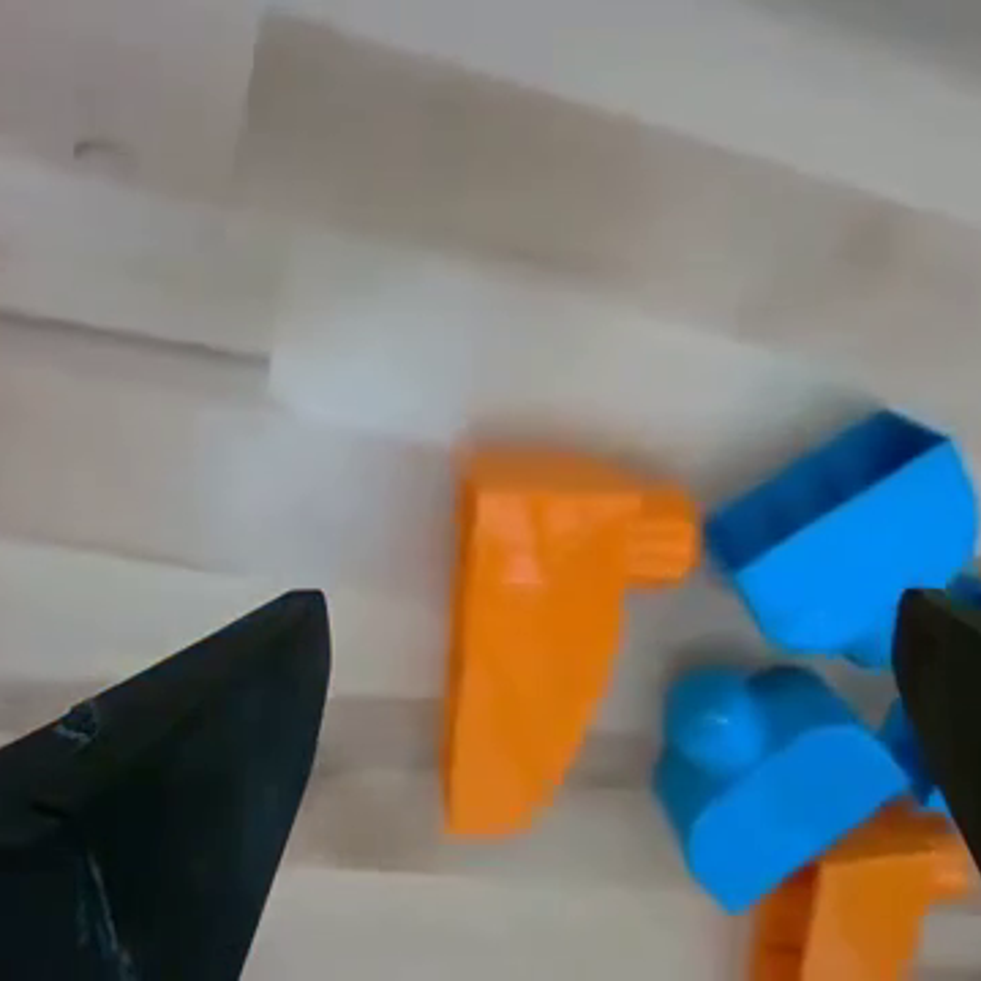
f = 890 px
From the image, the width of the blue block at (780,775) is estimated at 6 centimeters.
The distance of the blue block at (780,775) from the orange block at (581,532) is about 9 centimeters.
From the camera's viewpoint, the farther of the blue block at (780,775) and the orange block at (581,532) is the blue block.
